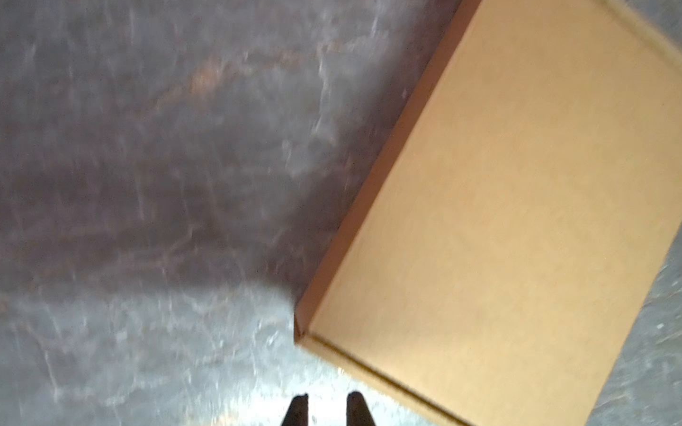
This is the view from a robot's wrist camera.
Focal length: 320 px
Find the distance between the point at (97, 137) and the point at (609, 66).
(A) 37.9 cm
(B) 25.4 cm
-> (B)
What is the distance between the camera and the point at (609, 66)?
(A) 16.3 cm
(B) 29.0 cm
(C) 51.4 cm
-> (A)
Give me the range from the camera to the point at (633, 2).
(A) 32.2 cm
(B) 21.5 cm
(C) 48.3 cm
-> (B)
Looking at this photo, what's the depth of the point at (97, 137)?
(A) 29.9 cm
(B) 56.8 cm
(C) 8.3 cm
(D) 15.8 cm
-> (D)
How much distance separates the camera from the point at (532, 173)?
(A) 15.3 cm
(B) 10.5 cm
-> (A)
